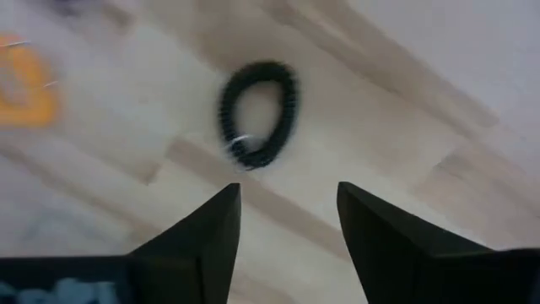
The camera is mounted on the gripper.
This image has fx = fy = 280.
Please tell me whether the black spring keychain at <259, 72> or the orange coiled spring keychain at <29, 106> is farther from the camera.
orange coiled spring keychain

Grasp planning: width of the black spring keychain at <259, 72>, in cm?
4.0

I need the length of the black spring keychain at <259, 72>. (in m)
0.060

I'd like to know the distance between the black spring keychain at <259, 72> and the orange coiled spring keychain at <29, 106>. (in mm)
141

